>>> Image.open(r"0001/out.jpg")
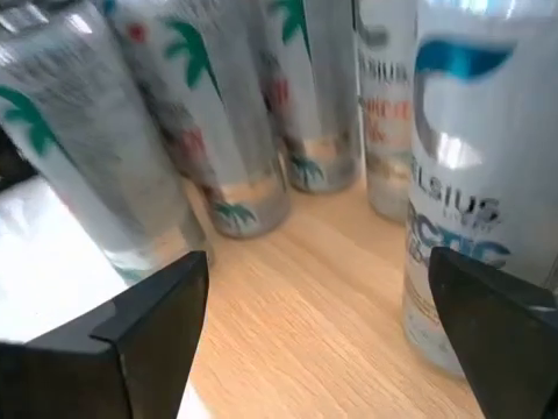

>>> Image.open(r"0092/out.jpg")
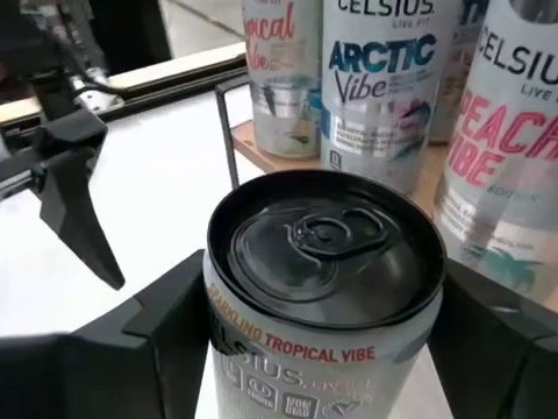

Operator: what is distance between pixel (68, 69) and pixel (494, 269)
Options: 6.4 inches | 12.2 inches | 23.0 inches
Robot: 23.0 inches
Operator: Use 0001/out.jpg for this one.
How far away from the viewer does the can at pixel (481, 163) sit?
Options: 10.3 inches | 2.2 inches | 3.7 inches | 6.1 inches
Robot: 3.7 inches
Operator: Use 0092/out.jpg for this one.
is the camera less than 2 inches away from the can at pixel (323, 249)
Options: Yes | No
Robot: No
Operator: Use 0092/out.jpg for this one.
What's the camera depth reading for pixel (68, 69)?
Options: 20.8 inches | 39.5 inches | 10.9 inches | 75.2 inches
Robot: 20.8 inches
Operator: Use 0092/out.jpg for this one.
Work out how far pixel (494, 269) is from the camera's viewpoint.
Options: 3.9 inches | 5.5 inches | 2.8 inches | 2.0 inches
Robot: 5.5 inches
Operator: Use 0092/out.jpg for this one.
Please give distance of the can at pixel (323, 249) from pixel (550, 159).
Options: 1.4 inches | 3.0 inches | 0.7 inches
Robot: 3.0 inches
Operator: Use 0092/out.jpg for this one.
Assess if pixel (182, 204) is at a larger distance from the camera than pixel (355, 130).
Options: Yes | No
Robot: Yes
